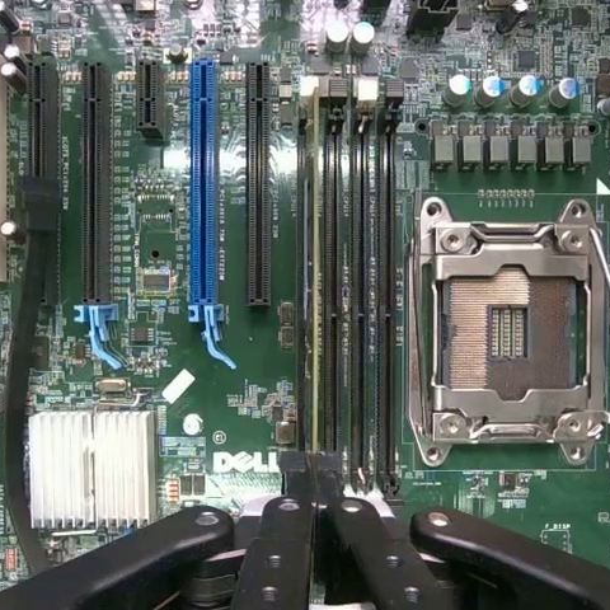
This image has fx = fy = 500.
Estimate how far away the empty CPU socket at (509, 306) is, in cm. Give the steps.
Actual size ≈ 8.4 cm
Edge pixels: (509, 223), (509, 442)
Size in pixels = 442 - 223 = 219 px
Depth = focal length * actual size / size in pixels = 500 * 8.4 / 219 = 19.2 cm
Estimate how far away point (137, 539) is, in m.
0.092
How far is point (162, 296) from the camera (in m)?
0.193
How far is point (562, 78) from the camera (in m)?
0.193
